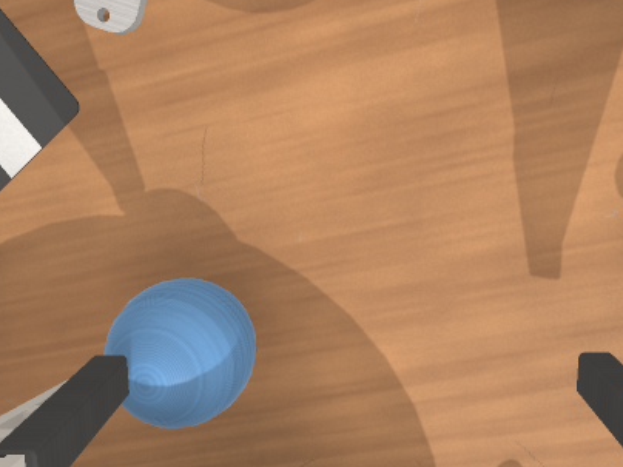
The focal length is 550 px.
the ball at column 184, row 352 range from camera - 5.5in.
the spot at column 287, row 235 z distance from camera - 6.5in.
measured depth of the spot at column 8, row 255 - 7.4in.
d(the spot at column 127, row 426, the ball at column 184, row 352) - 2.8in.
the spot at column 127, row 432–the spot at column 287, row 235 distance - 3.5in.
